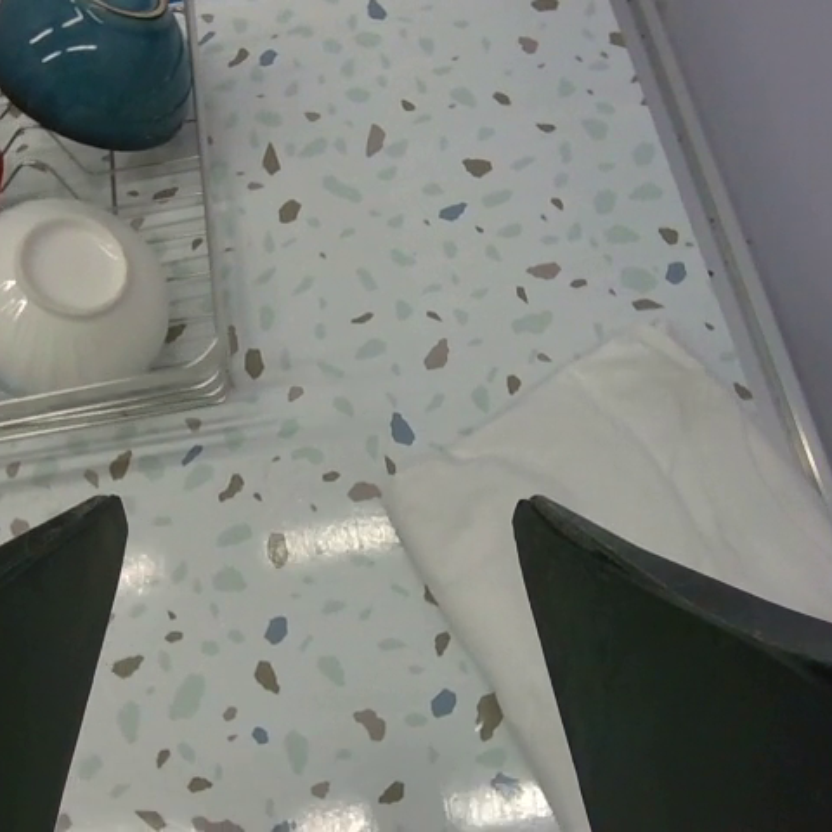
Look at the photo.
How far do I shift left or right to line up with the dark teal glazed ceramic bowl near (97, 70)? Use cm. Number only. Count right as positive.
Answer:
-12.5
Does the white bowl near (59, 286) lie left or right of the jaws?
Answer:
left
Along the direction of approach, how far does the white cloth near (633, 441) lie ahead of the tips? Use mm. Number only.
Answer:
154
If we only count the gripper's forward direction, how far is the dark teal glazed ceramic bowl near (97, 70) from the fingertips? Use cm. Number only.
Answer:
31.4
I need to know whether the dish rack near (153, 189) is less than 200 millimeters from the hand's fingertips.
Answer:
No.
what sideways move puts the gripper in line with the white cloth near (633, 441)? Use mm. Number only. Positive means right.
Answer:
+175
